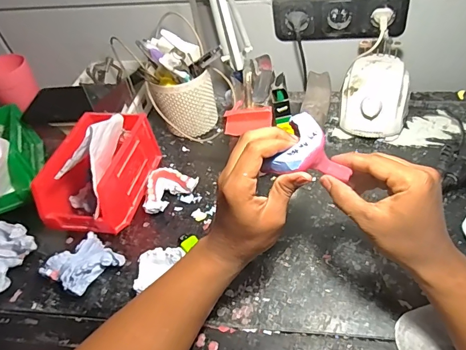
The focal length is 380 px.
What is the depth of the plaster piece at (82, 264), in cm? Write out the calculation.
Edge pixels: (41, 275), (96, 235)
Physical size ≈ 8.6 cm
Size in the image = √((96 - 41)² + (275 - 235)²) = 68 px
Depth = focal length × physical size / size in the image = 380 × 8.6 / 68 = 48.1 cm
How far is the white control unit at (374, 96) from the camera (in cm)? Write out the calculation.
Edge pixels: (375, 53), (375, 139)
Physical size ≈ 14.4 cm
Size in the image = 139 - 53 = 86 px
Depth = focal length × physical size / size in the image = 380 × 14.4 / 86 = 63.6 cm
